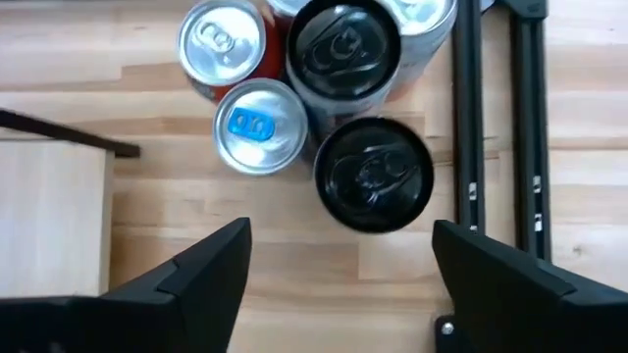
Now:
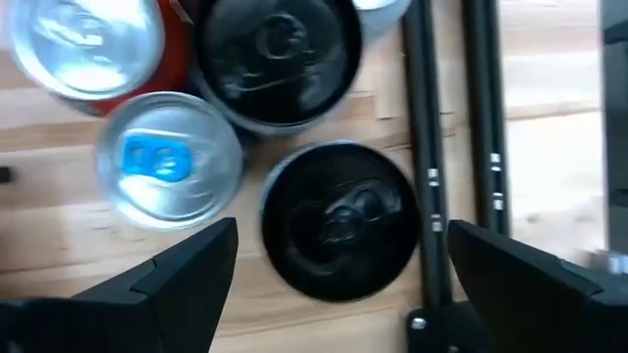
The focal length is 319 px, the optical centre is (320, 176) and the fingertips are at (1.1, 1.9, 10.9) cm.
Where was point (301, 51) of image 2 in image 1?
[358, 54]
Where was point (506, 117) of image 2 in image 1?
[550, 145]
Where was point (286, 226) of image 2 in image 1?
[332, 171]
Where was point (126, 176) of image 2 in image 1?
[230, 134]
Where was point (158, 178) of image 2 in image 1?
[251, 138]
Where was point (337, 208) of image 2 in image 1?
[371, 162]
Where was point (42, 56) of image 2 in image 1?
[190, 56]
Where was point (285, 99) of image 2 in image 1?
[343, 85]
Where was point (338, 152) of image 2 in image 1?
[376, 125]
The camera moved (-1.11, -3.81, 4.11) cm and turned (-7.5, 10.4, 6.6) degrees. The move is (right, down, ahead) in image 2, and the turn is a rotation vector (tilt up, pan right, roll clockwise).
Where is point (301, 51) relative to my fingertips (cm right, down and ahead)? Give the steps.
Same point in image 1: (358, 54)
Lens distortion: small
Without the rotation = (358, 54) rotated by (7.5, -10.4, -6.6) degrees = (283, 3)
Parallax in y = 3 − 51 = -48 px
Pixels from centre = 3 − 176 = -173 px
Depth = (focal length × move down − pixels from centre × move ahead) / parallax = (319 × (-3.81) − (-173) × 4.11) / (-48) = (-1215.39 − (-711.03)) / (-48) = -504.36 / (-48) = 10.5 cm
Right of the camera = (x − centre x) × depth / focal length = (301 − 320) × 10.5 / 319 = -0.6 cm
Down from the camera = (y − centre y) × depth / focal length = (51 − 176) × 10.5 / 319 = -4.1 cm
Offset = (right, down, depth) − fingertips = (-0.6, -4.1, 10.5) − (1.1, 1.9, 10.9) = (-1.7, -6.0, -0.4) cm
If I closed now, would that point be between the fingertips? no
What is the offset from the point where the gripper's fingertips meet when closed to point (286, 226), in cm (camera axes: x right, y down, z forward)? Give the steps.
Same point in image 1: (332, 171)
Lens distortion: small
Without the rotation = (332, 171) rotated by (7.5, -10.4, -6.6) degrees = (271, 131)
Parallax in y = 131 − 226 = -95 px
Pixels from centre = 131 − 176 = -45 px
Depth = (focal length × move down − pixels from centre × move ahead) / parallax = (319 × (-3.81) − (-45) × 4.11) / (-95) = (-1215.39 − (-184.95)) / (-95) = -1030.44 / (-95) = 10.8 cm
Right of the camera = (x − centre x) × depth / focal length = (286 − 320) × 10.8 / 319 = -1.2 cm
Down from the camera = (y − centre y) × depth / focal length = (226 − 176) × 10.8 / 319 = 1.7 cm
Offset = (right, down, depth) − fingertips = (-1.2, 1.7, 10.8) − (1.1, 1.9, 10.9) = (-2.3, -0.2, -0.1) cm
If I closed now, would that point be between the fingertips? maybe
